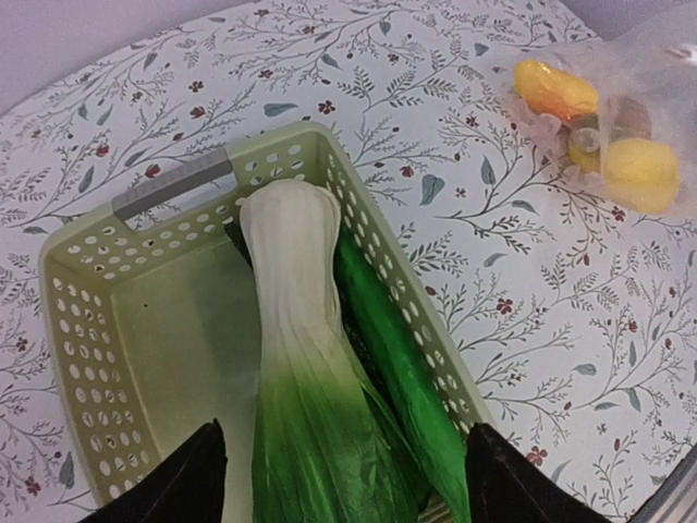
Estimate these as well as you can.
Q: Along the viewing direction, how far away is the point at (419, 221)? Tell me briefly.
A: 29.3 centimeters or so.
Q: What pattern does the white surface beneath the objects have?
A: It has a pattern of thin branches with leaves and small red flowers.
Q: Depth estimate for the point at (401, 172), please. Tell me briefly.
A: 30.8 centimeters.
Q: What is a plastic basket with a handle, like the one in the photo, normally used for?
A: It is normally used for holding, storing or carrying things.
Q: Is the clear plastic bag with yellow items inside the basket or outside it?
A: Outside
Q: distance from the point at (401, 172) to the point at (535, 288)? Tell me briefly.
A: approx 14.9 centimeters
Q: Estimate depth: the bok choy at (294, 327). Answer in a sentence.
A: It's 18.8 centimeters away.
